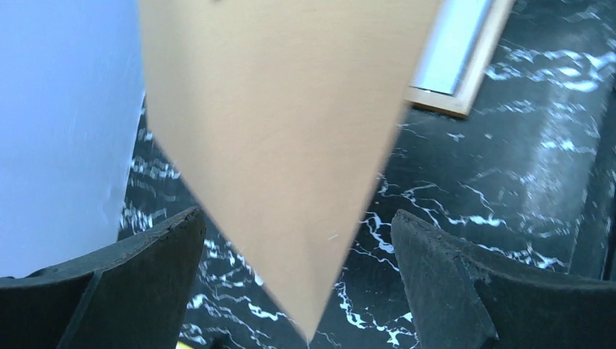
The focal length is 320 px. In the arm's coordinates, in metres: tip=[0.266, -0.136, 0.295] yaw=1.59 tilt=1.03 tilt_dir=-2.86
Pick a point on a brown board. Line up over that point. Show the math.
Brown board: at (279, 75)
Where the gripper would land: (330, 213)
Error right in the picture ≈ -0.030 m
Error up in the picture ≈ 0.090 m
Picture right, in the arm's axes = (cos(yaw), sin(yaw)) = (cos(1.59), sin(1.59)) = (-0.019, 1.000)
Picture up, in the arm's axes = (-sin(yaw), cos(yaw)) = (-1.000, -0.019)
Move = error right × picture right + error up × picture up = -0.030 × (-0.019, 1.000) + 0.090 × (-1.000, -0.019) = (-0.089, -0.032) m
Goal = tip + move = (0.266, -0.136) + (-0.089, -0.032) = (0.177, -0.168) m
Length of the move = √((-0.089)² + (-0.032)²) = 0.095 m
Lined up to begin with (within 0.02 m)? 0.095 ≥ 0.02, so no
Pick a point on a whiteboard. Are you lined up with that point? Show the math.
Whiteboard: at (460, 17)
Where the gripper would land: (330, 213)
Error right in the picture ≈ 0.096 m
Error up in the picture ≈ 0.233 m
Picture right, in the arm's axes = (cos(yaw), sin(yaw)) = (cos(1.59), sin(1.59)) = (-0.019, 1.000)
Picture up, in the arm's axes = (-sin(yaw), cos(yaw)) = (-1.000, -0.019)
Move = error right × picture right + error up × picture up = 0.096 × (-0.019, 1.000) + 0.233 × (-1.000, -0.019) = (-0.235, 0.092) m
Goal = tip + move = (0.266, -0.136) + (-0.235, 0.092) = (0.031, -0.044) m
Length of the move = √((-0.235)² + 0.092²) = 0.252 m
Lined up (within 0.02 m)? 0.252 ≥ 0.02, so no
